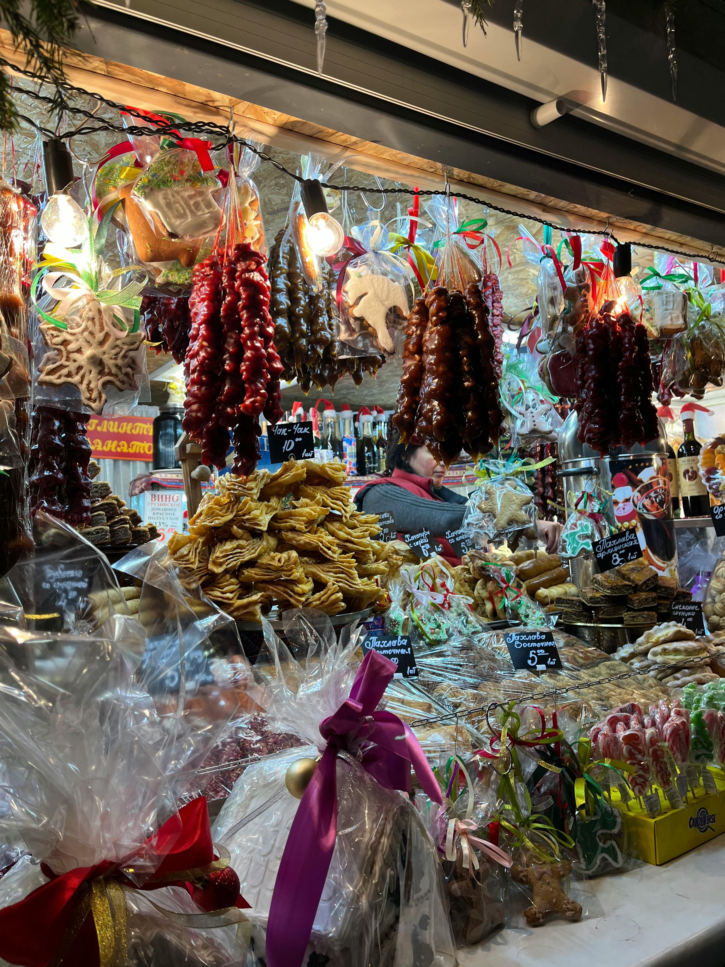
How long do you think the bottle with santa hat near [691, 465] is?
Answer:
Approx. 11.8 inches
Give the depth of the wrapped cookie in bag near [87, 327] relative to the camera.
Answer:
Approx. 46.0 inches
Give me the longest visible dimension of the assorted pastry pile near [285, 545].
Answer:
Approx. 12.5 inches
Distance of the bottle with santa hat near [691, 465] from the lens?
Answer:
Approx. 103.6 inches
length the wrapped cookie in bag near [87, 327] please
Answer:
Approx. 9.0 inches
